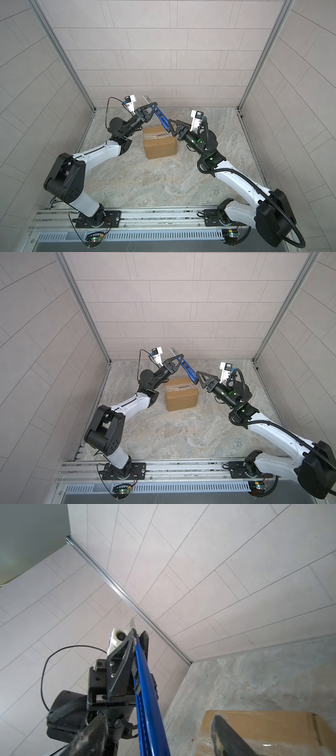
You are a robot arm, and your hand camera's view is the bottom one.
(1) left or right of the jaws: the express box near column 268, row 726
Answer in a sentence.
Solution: For the express box near column 268, row 726, it's right.
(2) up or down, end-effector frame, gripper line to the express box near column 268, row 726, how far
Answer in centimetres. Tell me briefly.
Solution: A correction of 11.3 cm down.
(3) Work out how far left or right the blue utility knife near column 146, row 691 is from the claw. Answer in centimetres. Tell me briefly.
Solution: About 0.6 cm left.
